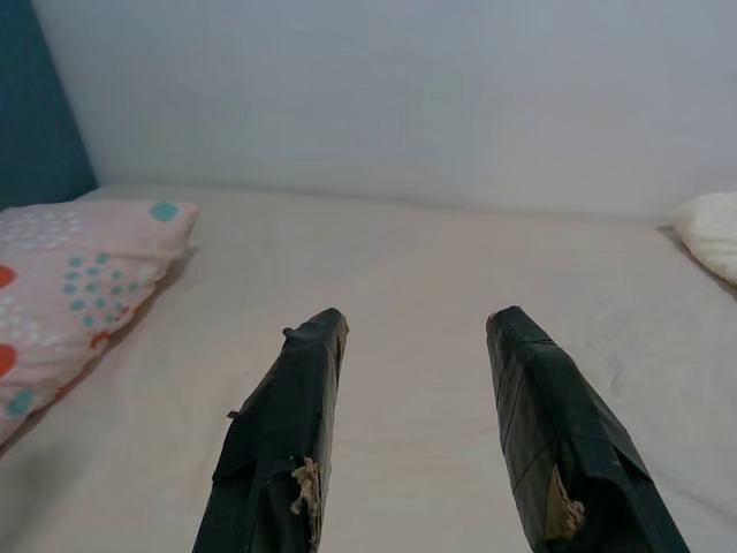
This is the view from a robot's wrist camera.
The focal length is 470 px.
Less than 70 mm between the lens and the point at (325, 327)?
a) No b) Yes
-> a) No
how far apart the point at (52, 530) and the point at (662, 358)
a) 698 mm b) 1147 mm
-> a) 698 mm
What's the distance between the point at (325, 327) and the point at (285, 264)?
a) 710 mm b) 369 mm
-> a) 710 mm
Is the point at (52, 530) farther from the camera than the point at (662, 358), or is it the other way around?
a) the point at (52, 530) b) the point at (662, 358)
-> b) the point at (662, 358)
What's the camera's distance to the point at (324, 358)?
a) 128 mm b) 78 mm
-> b) 78 mm
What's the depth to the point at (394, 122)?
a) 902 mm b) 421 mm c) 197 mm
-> a) 902 mm
